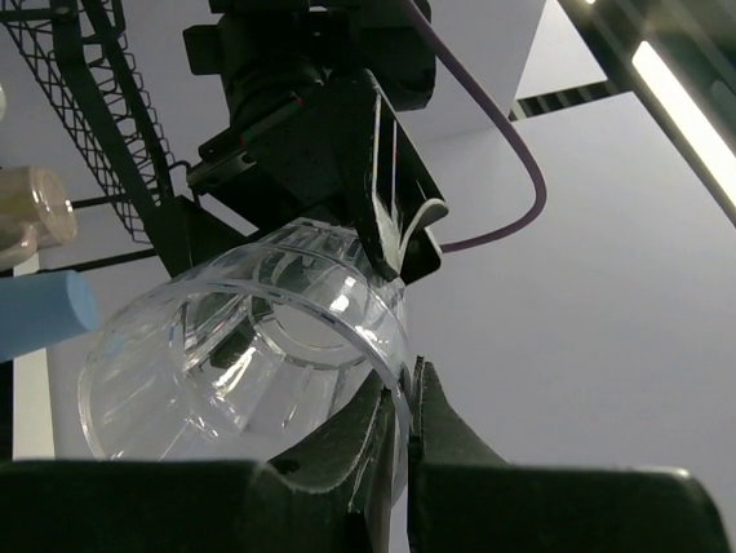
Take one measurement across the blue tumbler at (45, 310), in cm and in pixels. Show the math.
Physical span ≈ 6.5 cm
Endpoints: (41, 274), (49, 345)
Span in the image = √((49 - 41)² + (345 - 274)²) = 71 px
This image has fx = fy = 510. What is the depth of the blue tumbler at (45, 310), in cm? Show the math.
Distance from the camera = focal length · physical span / span in the image = 510 · 6.5 / 71 = 46.7 cm
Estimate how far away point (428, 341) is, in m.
0.778
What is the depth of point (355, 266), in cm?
16.4
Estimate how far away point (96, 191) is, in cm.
83.1
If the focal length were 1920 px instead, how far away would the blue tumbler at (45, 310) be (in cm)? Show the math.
Distance from the camera = focal length · physical span / span in the image = 1920 · 6.5 / 71 = 175.8 cm
